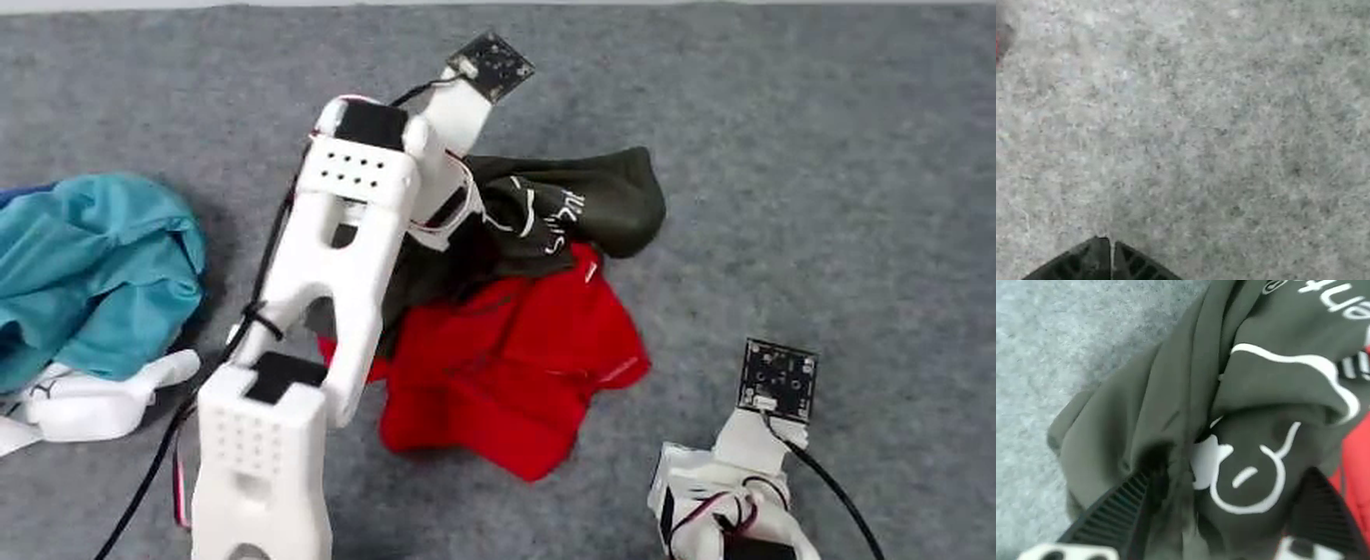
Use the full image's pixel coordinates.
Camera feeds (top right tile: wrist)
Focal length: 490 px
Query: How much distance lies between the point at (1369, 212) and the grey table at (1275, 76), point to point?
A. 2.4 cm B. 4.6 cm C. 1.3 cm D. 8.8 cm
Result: B
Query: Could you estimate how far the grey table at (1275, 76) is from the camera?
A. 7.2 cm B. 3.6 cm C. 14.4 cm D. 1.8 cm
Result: C
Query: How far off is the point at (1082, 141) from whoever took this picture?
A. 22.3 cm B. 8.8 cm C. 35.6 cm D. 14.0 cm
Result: D
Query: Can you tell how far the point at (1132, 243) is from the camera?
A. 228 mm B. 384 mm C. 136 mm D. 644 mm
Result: C
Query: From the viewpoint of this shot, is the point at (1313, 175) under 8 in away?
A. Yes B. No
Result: A
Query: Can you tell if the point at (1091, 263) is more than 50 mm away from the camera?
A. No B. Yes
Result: B
